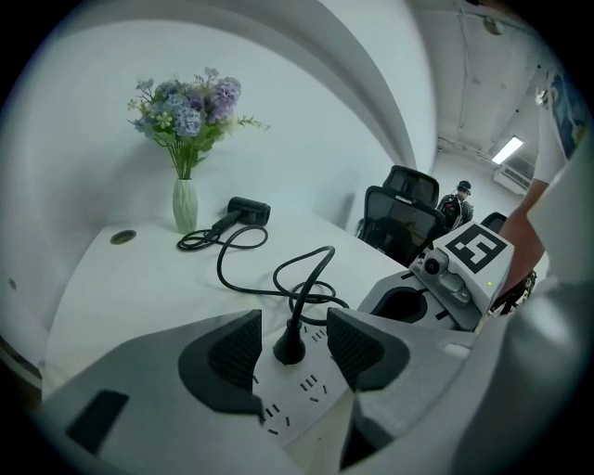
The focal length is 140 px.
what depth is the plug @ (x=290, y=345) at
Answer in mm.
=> approximately 100 mm
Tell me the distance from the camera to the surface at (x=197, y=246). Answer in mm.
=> approximately 252 mm
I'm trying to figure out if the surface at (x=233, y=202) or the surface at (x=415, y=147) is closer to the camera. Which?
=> the surface at (x=233, y=202)
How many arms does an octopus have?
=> An octopus has eight arms.
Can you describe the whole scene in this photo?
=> A gripper is in the foreground at a white table with a vase of flowers and a black appliance with a coiled cord. Black office chairs and people can be seen on the right side of the room. The walls and ceiling are pale, and a light is on overhead.
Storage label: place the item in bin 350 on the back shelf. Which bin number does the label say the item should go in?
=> The label says the item should go in bin 350.
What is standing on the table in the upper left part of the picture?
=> It is a pale green vase holding artificial-looking purple and blue flowers.
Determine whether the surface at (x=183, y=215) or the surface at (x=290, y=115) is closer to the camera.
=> the surface at (x=183, y=215)
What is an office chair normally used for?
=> Sitting at a desk
